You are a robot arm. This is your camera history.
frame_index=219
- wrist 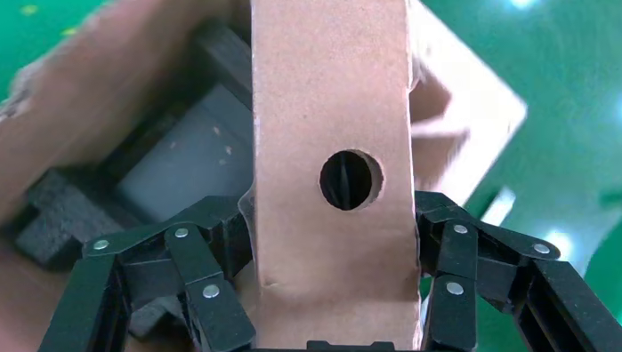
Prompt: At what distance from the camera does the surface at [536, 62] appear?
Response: 56.9 centimetres

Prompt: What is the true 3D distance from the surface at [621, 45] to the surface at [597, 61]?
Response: 5.2 centimetres

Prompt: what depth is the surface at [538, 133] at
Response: 57.9 centimetres

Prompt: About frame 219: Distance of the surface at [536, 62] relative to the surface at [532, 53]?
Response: 1.4 centimetres

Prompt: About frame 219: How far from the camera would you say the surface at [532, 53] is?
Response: 56.7 centimetres

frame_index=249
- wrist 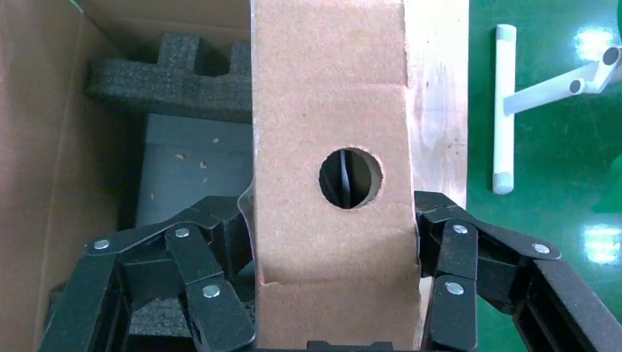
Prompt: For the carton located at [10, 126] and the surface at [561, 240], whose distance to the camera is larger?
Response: the surface at [561, 240]

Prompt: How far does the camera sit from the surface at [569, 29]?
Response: 113.9 centimetres

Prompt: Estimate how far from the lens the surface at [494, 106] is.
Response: 114.0 centimetres

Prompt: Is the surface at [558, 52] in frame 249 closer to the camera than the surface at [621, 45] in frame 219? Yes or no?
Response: no

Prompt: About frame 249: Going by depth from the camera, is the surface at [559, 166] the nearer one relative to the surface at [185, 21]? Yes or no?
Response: no

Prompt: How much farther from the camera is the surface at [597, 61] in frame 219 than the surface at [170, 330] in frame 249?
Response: 18.4 centimetres

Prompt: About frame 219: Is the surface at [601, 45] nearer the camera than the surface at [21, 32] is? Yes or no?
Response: no

